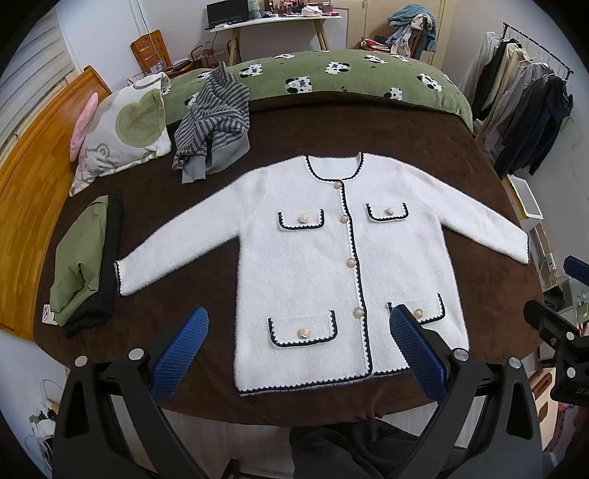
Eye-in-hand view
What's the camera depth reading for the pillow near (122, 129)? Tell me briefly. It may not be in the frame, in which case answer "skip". Roughly 62.5 centimeters.
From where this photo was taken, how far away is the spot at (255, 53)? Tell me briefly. 152.9 centimeters from the camera.
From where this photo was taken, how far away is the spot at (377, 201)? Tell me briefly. 54.9 centimeters from the camera.
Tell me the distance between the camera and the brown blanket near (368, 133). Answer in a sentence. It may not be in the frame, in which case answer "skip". It's 69.1 centimeters away.
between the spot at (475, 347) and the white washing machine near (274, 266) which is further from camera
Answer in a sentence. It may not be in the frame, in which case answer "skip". skip
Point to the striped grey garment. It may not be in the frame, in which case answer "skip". (214, 125)
